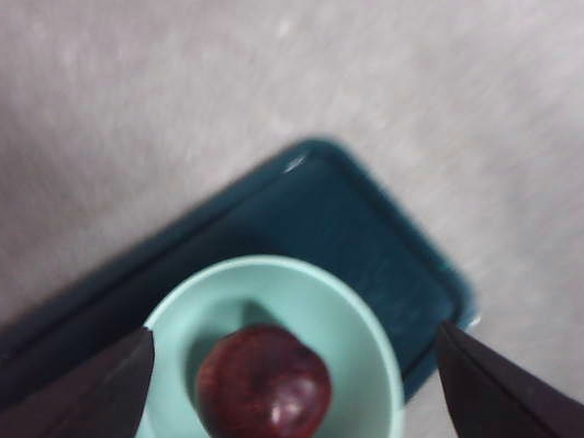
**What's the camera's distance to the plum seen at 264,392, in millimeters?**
Depth: 217 millimeters.

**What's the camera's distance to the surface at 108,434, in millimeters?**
Depth: 99 millimeters.

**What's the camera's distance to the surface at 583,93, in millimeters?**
Depth: 442 millimeters.

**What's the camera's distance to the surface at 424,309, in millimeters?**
Depth: 313 millimeters.

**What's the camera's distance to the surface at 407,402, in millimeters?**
Depth: 291 millimeters.

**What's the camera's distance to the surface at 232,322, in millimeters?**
Depth: 274 millimeters.

